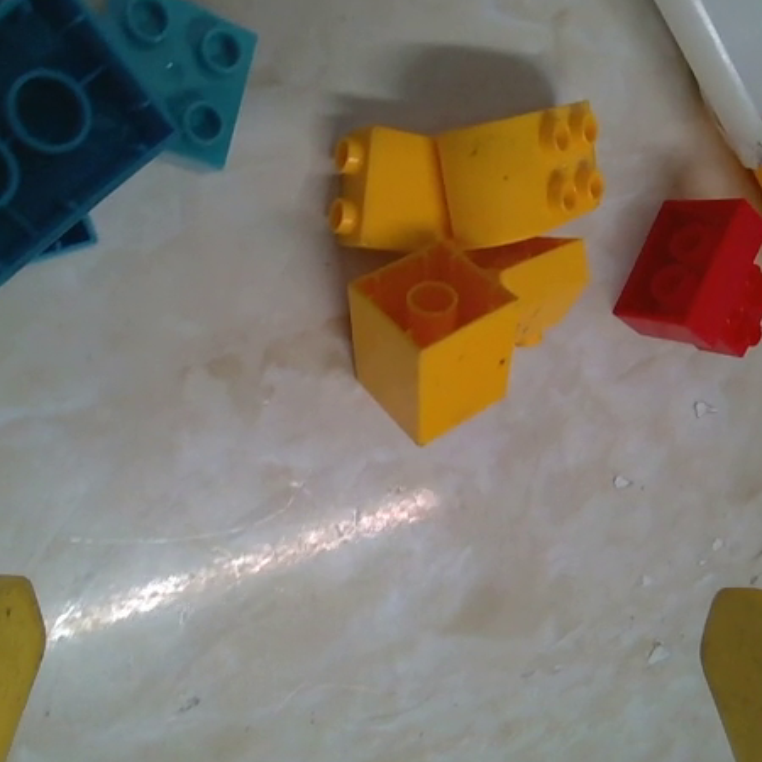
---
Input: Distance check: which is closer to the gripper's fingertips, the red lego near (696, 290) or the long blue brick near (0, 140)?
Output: the long blue brick
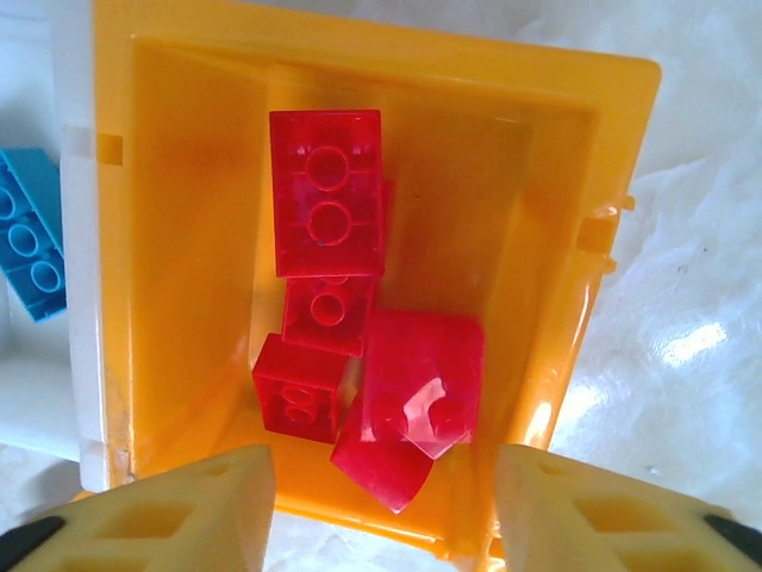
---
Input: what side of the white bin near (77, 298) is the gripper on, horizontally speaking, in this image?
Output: right
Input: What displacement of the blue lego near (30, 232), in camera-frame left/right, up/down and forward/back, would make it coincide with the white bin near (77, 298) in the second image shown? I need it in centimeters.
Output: 5.8 centimetres to the right / 2.5 centimetres down / 5.9 centimetres back
